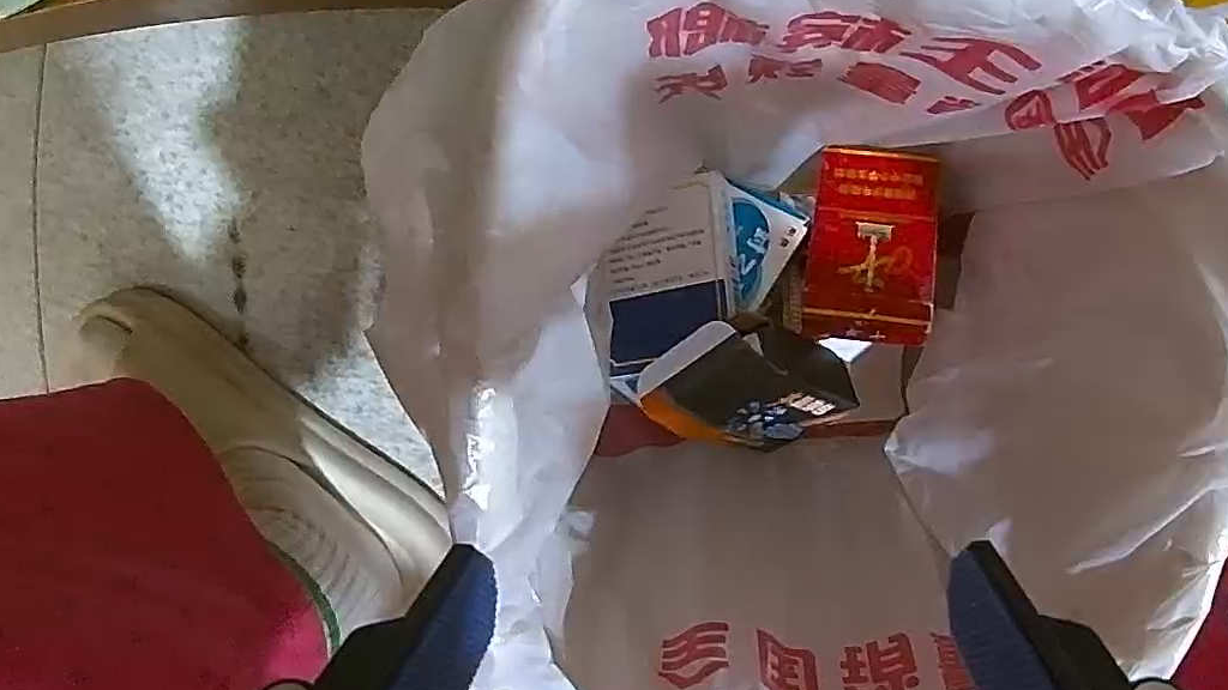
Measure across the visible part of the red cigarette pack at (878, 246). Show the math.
Actual size ≈ 5.8 cm
Edges: (808, 238), (937, 254)
Apparent size = √((937 − 808)² + (254 − 238)²) = 130 px
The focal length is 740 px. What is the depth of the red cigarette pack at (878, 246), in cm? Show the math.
Distance from the camera = focal length × actual size / apparent size = 740 × 5.8 / 130 = 33.0 cm
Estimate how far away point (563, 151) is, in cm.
15.4
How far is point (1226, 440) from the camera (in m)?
0.186
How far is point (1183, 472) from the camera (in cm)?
20.0
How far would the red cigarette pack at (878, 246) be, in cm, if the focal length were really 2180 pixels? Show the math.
Distance from the camera = focal length × actual size / apparent size = 2180 × 5.8 / 130 = 97.3 cm
